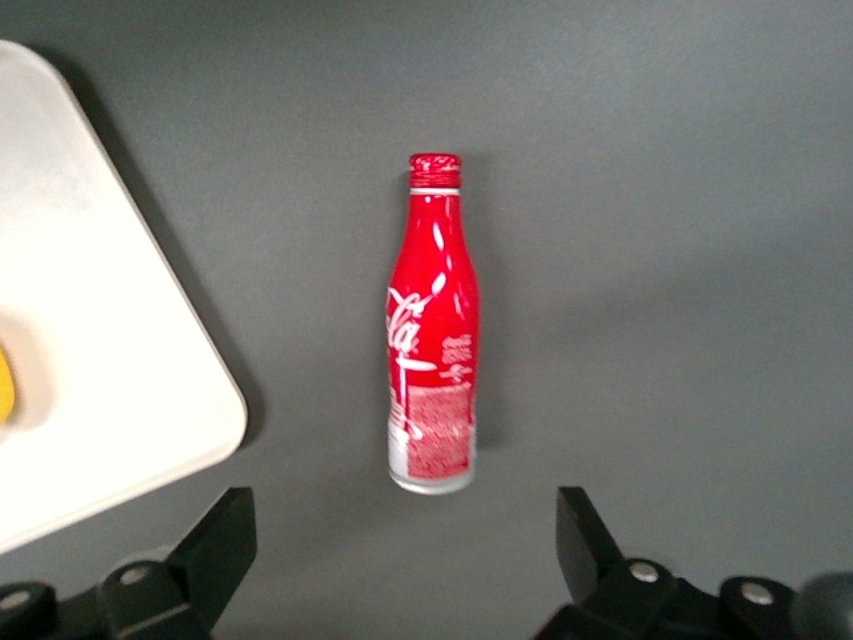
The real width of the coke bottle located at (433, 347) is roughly 5 cm.
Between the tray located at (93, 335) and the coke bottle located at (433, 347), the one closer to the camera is the coke bottle.
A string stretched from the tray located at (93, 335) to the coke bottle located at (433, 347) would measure 22 cm.
